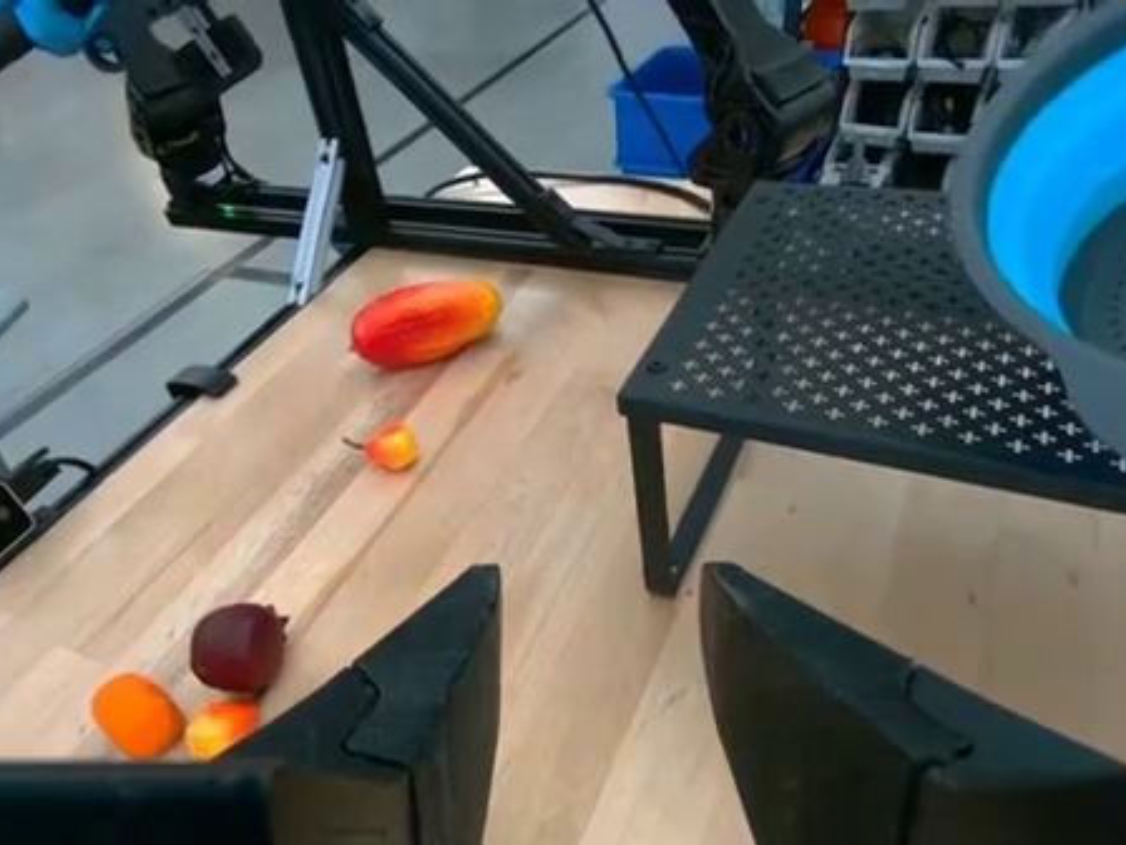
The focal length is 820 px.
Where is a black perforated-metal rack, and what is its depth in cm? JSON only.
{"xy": [835, 350], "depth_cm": 37.6}
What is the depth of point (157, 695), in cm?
42.0
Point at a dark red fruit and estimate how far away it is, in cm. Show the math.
Location: (240, 637)
Endpoints: (192, 650), (282, 650)
Span in the image = 282 − 192 = 90 px
Actual span ≈ 4.6 cm
Depth = focal length × actual span / span in the image = 820 × 4.6 / 90 = 41.9 cm
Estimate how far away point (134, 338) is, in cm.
263.5
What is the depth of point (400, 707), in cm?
6.6
